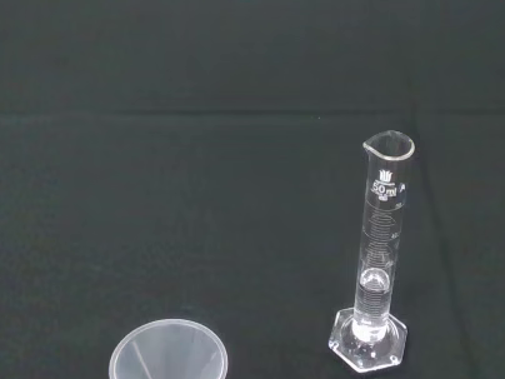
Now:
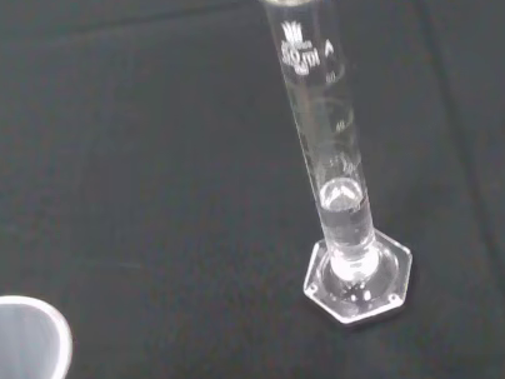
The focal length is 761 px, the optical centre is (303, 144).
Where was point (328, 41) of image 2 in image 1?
[403, 184]
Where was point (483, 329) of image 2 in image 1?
out of view
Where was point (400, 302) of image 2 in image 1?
[398, 362]
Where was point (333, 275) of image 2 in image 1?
[351, 336]
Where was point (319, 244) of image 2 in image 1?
[340, 312]
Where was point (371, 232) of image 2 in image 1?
[387, 309]
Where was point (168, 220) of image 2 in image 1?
[222, 277]
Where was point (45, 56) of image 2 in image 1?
[116, 128]
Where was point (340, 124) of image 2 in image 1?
[394, 235]
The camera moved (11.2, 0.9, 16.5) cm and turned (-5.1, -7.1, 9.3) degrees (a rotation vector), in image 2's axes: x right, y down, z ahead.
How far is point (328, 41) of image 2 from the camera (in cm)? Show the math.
Match in image 1: (403, 184)
Lens distortion: small
Without the rotation = (403, 184) rotated by (5.1, 7.1, -9.3) degrees = (500, 92)
Parallax in x = 500 - 328 = 172 px
Pixels from centre = 500 - 303 = 197 px
Depth = (focal length × move right - pixels from centre × move ahead) / parallax = (761 × 11.2 - 197 × 16.5) / 172 = (8523.2 - 3250.5) / 172 = 5272.7 / 172 = 30.7 cm
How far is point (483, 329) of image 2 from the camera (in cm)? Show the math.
Match in image 1: out of view, so can't triangulate
Estimated depth ≈ 39.2 cm
